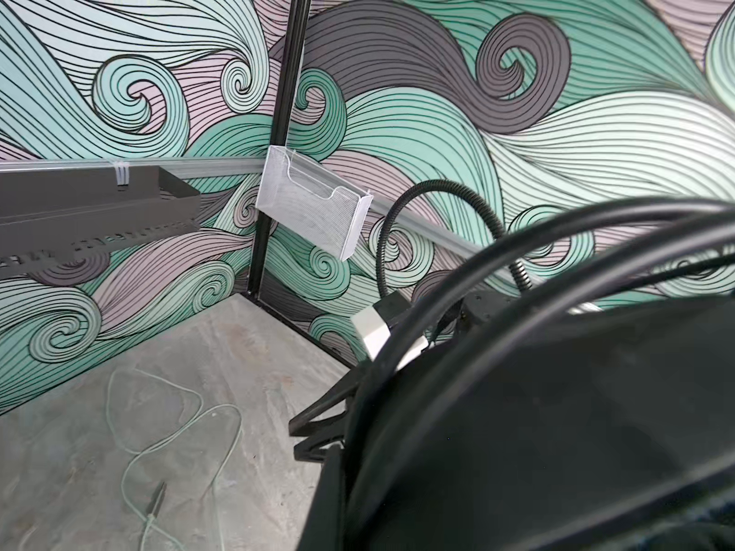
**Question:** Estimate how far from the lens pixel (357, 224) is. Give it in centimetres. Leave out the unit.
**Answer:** 71

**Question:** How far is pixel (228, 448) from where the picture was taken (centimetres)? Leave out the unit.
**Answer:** 57

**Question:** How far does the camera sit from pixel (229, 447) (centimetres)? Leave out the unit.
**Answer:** 57

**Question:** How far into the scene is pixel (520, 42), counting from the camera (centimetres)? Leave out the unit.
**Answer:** 56

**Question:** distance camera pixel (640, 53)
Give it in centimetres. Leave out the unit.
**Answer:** 51

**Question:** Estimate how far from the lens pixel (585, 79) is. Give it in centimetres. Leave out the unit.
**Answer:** 54

